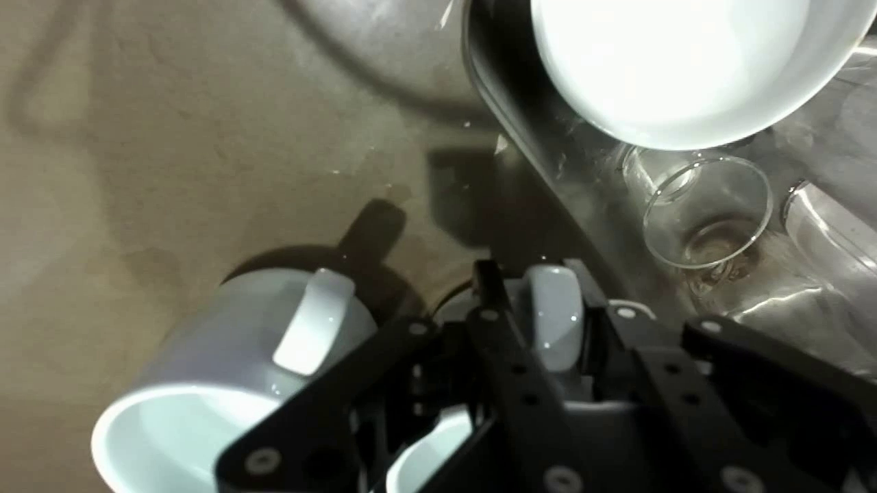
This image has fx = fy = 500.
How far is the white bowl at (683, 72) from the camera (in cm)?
24.9
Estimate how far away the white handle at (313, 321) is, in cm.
15.3
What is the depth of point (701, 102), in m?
0.277
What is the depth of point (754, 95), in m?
0.272
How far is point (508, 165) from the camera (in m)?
0.177
